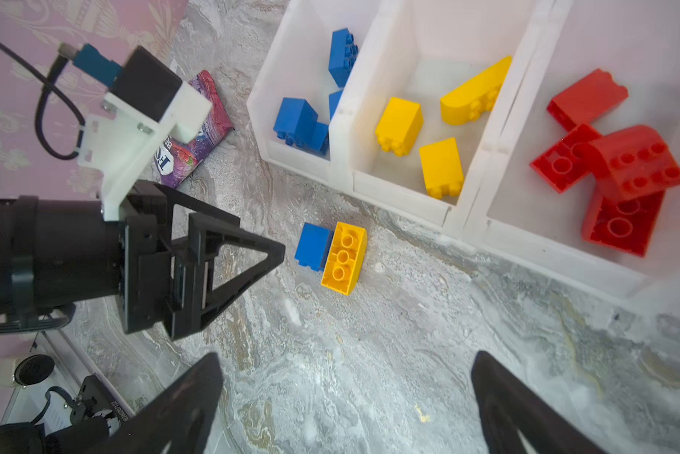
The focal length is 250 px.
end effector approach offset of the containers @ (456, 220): 12.3cm
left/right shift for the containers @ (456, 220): right: 9.1cm
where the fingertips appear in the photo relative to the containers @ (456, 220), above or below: below
